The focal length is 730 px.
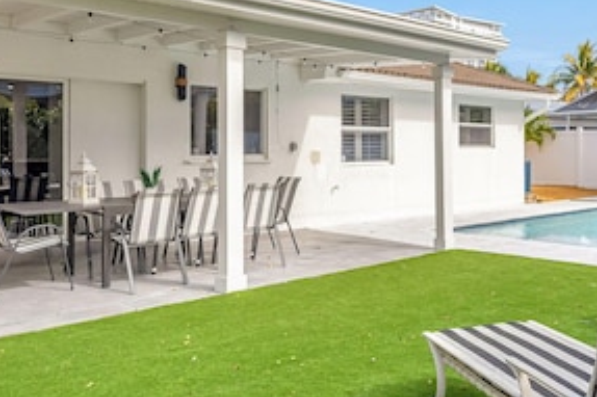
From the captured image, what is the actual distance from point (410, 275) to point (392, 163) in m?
6.81

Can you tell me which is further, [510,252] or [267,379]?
[510,252]

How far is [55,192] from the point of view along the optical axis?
11.1 meters

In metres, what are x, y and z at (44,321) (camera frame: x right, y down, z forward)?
(-2.37, 1.14, 7.33)

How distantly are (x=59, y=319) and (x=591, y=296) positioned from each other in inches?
212

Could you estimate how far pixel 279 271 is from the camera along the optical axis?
31.7 ft

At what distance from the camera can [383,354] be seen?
19.4 ft

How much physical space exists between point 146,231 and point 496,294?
3.99 m

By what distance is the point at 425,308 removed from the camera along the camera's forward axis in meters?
7.39

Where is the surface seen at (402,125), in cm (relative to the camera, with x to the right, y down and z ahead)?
(230, -160, 1583)

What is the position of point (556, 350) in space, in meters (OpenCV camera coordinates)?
(1.50, 0.88, 4.20)

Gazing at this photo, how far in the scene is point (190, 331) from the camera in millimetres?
6824

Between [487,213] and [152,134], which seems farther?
[487,213]

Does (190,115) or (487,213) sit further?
(487,213)

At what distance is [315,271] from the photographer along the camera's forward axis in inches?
377

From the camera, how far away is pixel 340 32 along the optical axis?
9226mm

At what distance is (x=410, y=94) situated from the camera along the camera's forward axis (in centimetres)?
1585

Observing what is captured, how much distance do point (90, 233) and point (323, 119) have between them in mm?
6115

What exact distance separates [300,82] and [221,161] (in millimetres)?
5841

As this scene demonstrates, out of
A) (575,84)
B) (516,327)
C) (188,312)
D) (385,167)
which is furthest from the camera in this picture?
(575,84)

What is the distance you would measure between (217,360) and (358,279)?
11.0 feet

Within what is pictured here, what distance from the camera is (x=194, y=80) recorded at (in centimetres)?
1236

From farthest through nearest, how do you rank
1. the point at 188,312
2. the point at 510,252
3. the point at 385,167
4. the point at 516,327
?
the point at 385,167
the point at 510,252
the point at 188,312
the point at 516,327
